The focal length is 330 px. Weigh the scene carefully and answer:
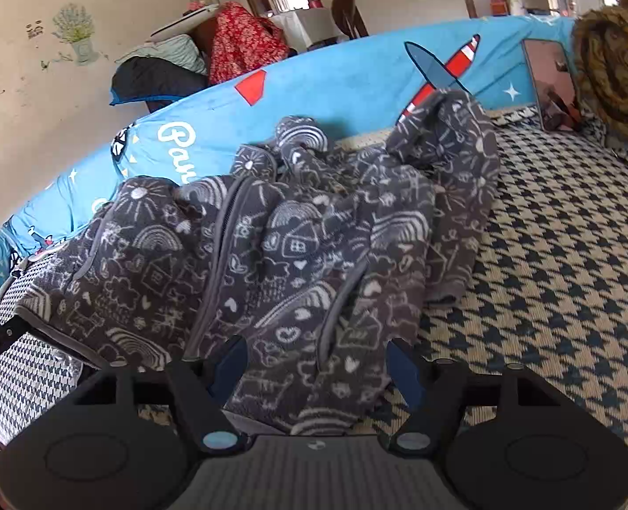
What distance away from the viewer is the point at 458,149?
0.965 ft

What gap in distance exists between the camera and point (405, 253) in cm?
24.9

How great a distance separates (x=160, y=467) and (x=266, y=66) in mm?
588

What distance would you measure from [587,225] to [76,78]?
2145 millimetres

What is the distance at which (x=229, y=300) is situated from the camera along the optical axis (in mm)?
280

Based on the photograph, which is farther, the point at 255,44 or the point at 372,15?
the point at 372,15

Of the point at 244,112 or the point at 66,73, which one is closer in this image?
the point at 244,112

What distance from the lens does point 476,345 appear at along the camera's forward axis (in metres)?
0.194

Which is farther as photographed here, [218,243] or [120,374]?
[218,243]

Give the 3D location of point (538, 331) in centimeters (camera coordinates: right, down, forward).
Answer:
(15.1, 5.0, 17.9)

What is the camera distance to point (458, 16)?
268.3 cm

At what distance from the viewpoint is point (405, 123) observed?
308 mm

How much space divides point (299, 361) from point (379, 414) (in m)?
0.065

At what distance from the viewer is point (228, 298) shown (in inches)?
11.02

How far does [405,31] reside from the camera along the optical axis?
1.393 ft

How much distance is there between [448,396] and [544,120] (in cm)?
49.0

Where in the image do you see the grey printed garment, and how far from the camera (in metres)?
(313, 242), 0.273 metres

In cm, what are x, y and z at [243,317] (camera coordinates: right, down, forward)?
(-6.0, 5.4, 27.5)
